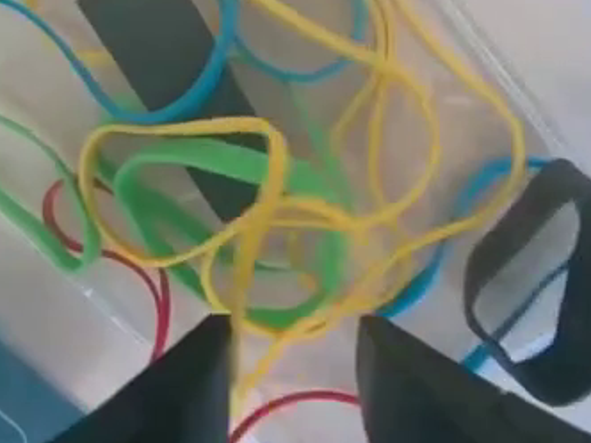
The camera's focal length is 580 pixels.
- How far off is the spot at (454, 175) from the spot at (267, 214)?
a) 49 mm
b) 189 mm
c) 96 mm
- a
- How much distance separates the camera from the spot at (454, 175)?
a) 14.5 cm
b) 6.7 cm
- a
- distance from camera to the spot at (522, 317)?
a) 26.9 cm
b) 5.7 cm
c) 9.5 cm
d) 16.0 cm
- d
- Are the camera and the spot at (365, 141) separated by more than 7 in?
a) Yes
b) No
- b
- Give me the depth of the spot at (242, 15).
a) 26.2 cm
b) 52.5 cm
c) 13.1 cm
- c
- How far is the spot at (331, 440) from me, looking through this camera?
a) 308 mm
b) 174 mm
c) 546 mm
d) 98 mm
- b
